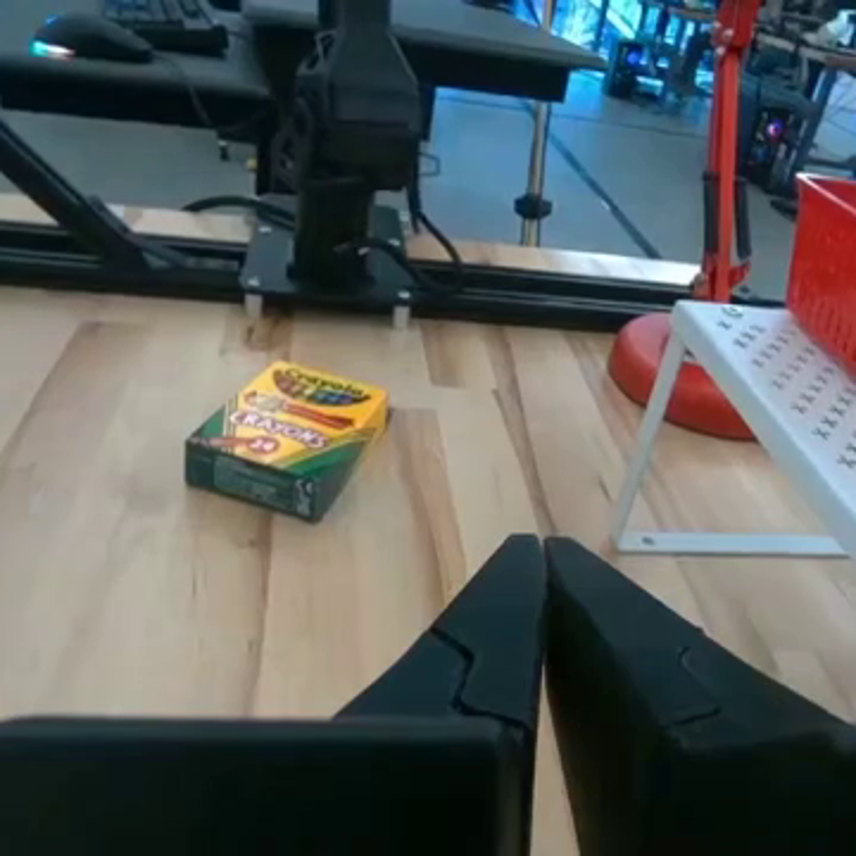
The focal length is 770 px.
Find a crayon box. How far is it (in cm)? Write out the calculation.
Location: (288, 433)
Opposite edges: (212, 415), (358, 459)
Size in the image = √((358 − 212)² + (459 − 415)²) = 152 px
Real size ≈ 7.9 cm
Distance = focal length × real size / size in the image = 770 × 7.9 / 152 = 40.0 cm
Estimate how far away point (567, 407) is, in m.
0.52
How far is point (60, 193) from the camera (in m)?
0.52
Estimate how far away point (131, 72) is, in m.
0.89
